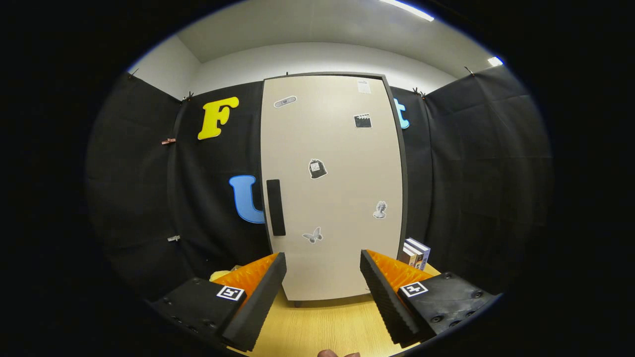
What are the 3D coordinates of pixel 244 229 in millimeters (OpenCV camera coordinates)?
(-445, 292, 829)

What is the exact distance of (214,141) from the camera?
2.602 feet

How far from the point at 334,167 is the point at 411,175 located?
84.5 cm

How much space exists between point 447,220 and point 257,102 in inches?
61.52

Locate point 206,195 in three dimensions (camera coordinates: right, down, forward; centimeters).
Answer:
(-68.2, 7.2, 78.8)

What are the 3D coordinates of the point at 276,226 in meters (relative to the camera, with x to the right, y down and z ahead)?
(-0.115, 0.120, 0.385)

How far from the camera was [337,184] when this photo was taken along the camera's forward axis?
0.391m

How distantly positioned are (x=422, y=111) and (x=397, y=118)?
1.000m

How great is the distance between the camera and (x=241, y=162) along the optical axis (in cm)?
82.6

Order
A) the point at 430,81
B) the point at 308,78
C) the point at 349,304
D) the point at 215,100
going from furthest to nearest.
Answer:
the point at 430,81, the point at 215,100, the point at 349,304, the point at 308,78

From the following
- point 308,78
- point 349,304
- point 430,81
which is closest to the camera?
point 308,78

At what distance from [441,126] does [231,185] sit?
4.891 feet

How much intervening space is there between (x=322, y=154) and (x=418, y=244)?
0.603m

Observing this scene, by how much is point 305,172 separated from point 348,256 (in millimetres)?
283

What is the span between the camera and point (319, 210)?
395 mm

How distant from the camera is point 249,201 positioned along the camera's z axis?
825 mm

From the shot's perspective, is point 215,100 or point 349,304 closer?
point 349,304

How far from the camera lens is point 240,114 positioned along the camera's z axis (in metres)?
0.820

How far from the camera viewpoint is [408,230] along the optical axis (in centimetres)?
102.9

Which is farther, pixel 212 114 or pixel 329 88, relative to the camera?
pixel 212 114

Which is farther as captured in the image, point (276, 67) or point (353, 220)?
point (276, 67)

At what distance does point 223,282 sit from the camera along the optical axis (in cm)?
7.8

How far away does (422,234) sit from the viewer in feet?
3.400
